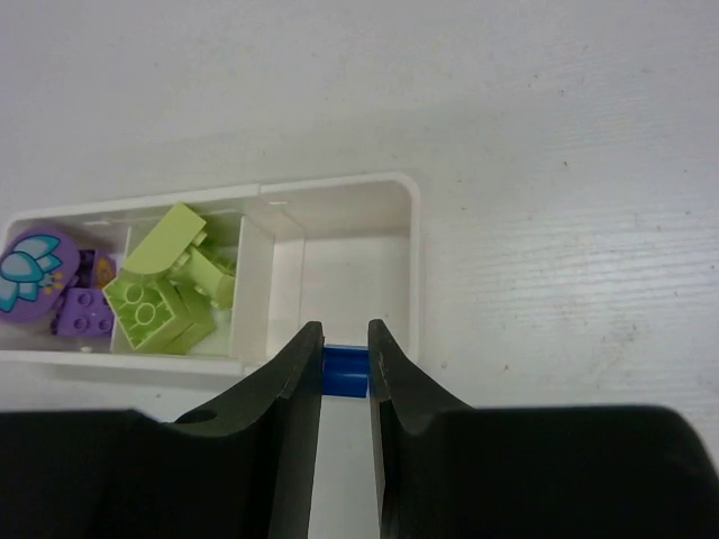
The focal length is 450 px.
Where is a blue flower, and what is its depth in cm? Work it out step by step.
Pixel: (26, 268)
Endpoints: (30, 237), (30, 300)
Size in the image = 300 − 237 = 63 px
True size ≈ 3.9 cm
Depth = focal length × true size ÷ size in the image = 450 × 3.9 ÷ 63 = 27.9 cm
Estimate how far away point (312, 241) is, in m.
0.28
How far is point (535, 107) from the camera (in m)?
0.26
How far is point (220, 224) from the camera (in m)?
0.27
